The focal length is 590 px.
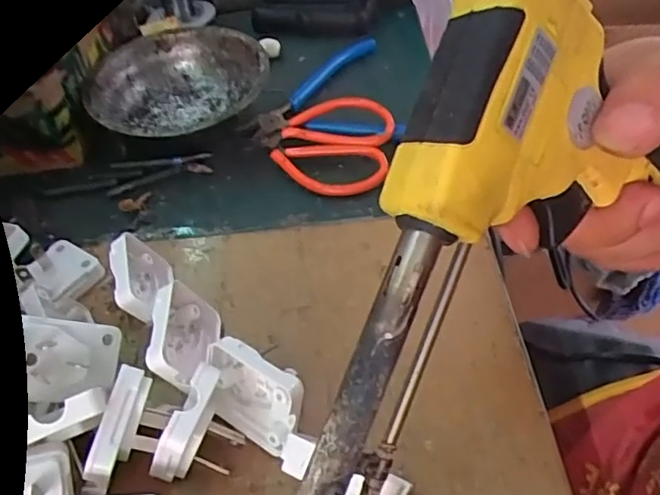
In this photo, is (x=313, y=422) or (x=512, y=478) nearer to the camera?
(x=512, y=478)

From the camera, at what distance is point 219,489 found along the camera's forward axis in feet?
0.84

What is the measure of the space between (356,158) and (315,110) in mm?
51

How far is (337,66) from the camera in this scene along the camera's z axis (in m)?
0.47

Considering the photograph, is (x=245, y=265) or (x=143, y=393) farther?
(x=245, y=265)

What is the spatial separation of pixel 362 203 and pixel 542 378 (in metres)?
0.18

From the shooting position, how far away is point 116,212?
387mm

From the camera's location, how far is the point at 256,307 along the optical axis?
319mm

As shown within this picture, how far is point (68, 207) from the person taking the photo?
15.54 inches

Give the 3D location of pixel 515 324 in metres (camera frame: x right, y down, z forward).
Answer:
(0.093, 0.039, 0.298)

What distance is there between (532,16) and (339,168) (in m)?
0.23

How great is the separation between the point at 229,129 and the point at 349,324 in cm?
18.0

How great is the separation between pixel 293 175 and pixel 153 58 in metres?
0.17

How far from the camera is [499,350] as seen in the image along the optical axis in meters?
0.30

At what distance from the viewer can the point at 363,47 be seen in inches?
18.85

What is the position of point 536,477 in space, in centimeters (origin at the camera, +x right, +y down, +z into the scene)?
(8.5, 9.5, 24.5)

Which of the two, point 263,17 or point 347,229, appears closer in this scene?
point 347,229

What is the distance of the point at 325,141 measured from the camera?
0.40 meters

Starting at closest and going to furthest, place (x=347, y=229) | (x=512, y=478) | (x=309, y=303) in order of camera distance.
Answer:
(x=512, y=478) < (x=309, y=303) < (x=347, y=229)

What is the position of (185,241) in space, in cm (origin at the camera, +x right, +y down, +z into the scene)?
(-8.8, -0.4, 36.1)

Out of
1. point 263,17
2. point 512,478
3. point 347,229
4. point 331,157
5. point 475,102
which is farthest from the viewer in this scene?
point 263,17

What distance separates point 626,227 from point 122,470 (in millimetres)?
227

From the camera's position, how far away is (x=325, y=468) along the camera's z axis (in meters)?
0.17
